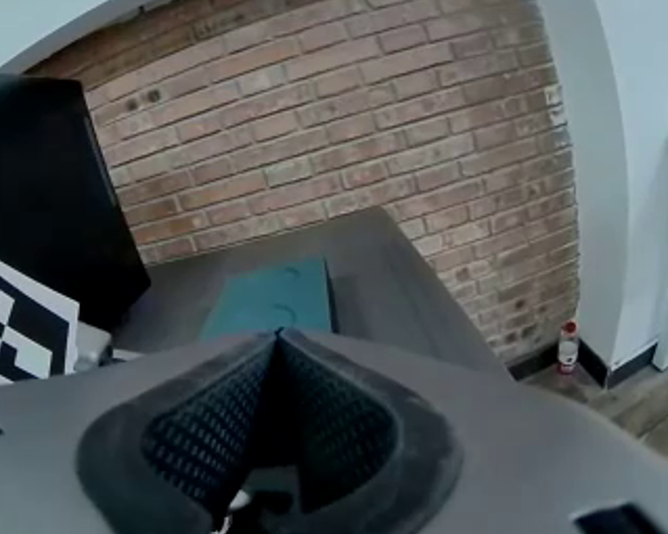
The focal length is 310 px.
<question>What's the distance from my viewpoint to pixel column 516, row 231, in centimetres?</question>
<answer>86.0 centimetres or so.</answer>
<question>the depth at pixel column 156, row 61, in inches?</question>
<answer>I'd say 23.5 inches.</answer>
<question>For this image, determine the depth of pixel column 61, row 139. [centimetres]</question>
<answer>Close to 39.3 centimetres.</answer>
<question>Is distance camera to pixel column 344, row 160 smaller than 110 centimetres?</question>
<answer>Yep</answer>
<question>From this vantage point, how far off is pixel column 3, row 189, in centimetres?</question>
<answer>Somewhere near 28.8 centimetres.</answer>
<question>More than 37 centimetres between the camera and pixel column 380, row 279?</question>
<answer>Yep</answer>
